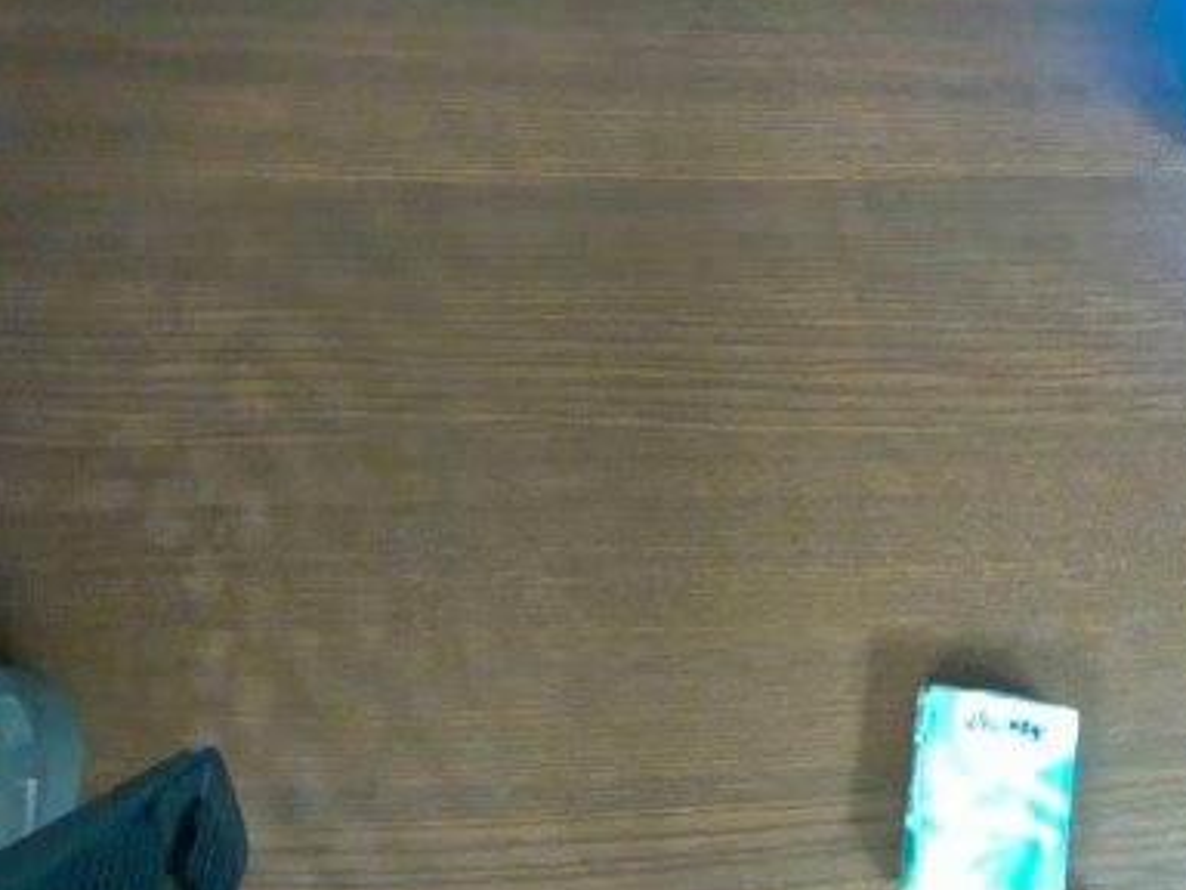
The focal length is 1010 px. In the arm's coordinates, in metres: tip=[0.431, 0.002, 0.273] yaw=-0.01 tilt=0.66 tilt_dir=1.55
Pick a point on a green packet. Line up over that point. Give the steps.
Green packet: pixel (996, 737)
Spot straight below the gripper: (727, 691)
Gap right in the picture ≈ 0.093 m
Gap up in the picture ≈ -0.014 m
Picture right, in the arm's axes = (cos(yaw), sin(yaw)) = (cos(-0.01), sin(-0.01)) = (1.000, -0.010)
Picture up, in the arm's axes = (-sin(yaw), cos(yaw)) = (0.010, 1.000)
Move = gap right · picture right + gap up · picture up = 0.093 · (1.000, -0.010) + (-0.014) · (0.010, 1.000) = (0.093, -0.015) m
Goal = tip + move = (0.431, 0.002) + (0.093, -0.015) = (0.524, -0.013) m
Distance to move = √(0.093² + (-0.015)²) = 0.094 m
Lined up already (within 0.02 m)? 0.094 ≥ 0.02, so no
